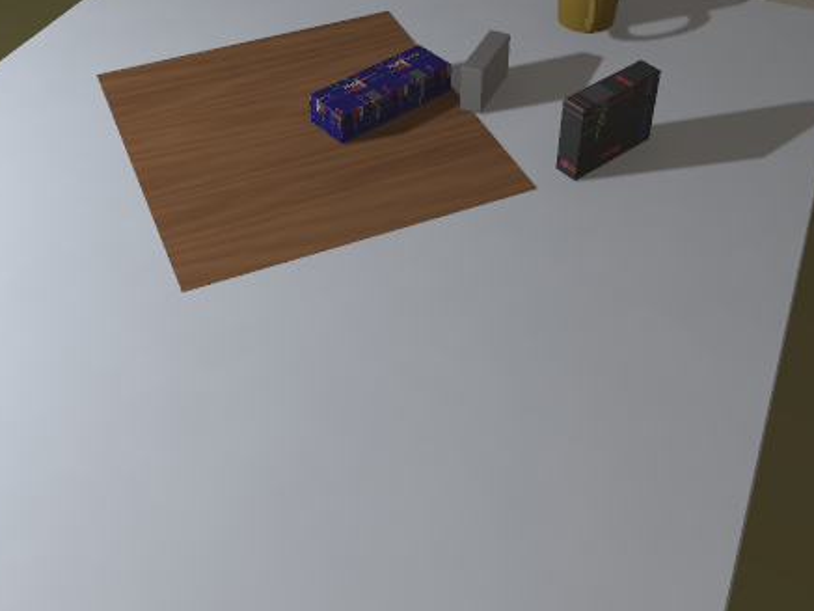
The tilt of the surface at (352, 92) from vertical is 90°.
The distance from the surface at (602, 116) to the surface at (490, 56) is 15.6 centimeters.
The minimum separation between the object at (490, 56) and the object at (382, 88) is 2.2 centimeters.
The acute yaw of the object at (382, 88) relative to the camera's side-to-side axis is 41°.
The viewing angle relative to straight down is 45°.
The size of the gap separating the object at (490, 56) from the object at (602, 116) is 11.5 centimeters.
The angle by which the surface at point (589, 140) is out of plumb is 0°.
